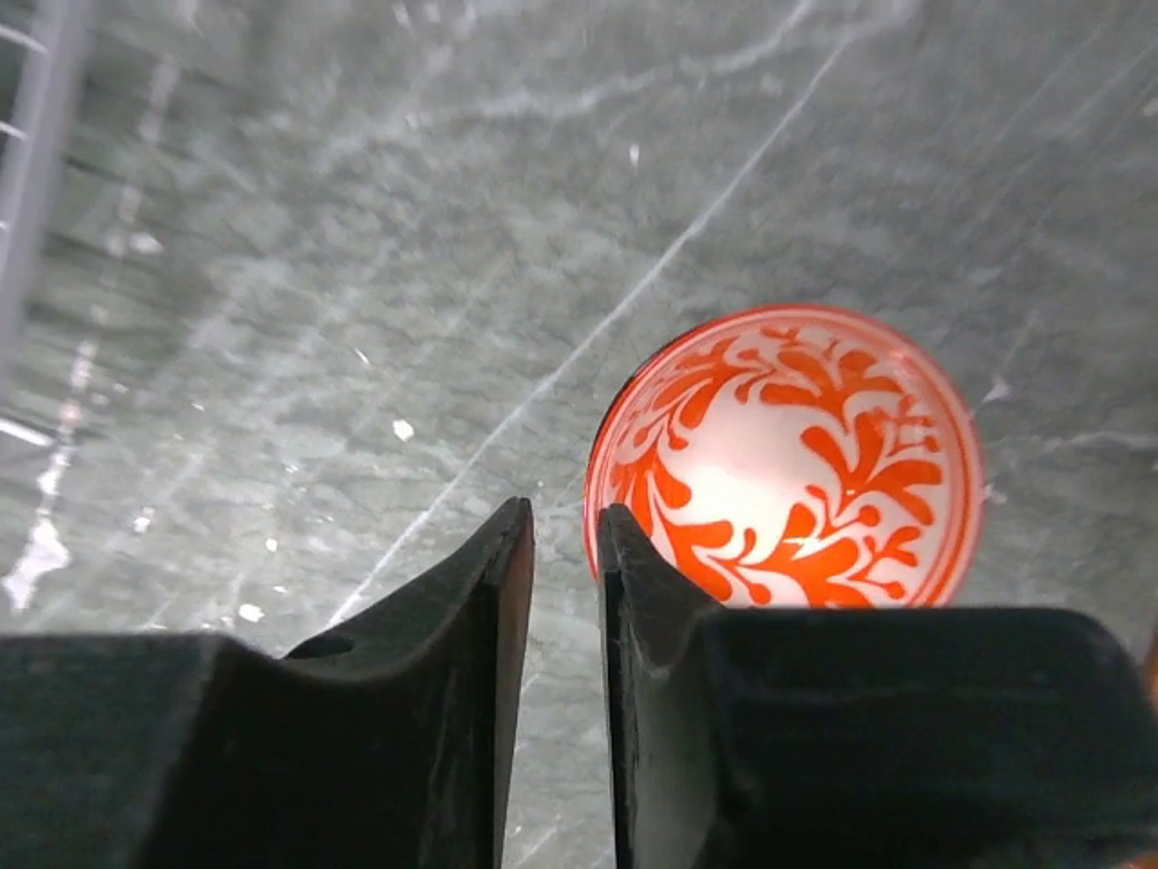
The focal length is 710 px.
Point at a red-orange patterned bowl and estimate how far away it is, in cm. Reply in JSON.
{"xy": [789, 451], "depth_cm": 24.3}
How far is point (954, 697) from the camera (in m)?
0.032
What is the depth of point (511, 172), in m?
0.254
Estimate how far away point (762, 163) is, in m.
0.257
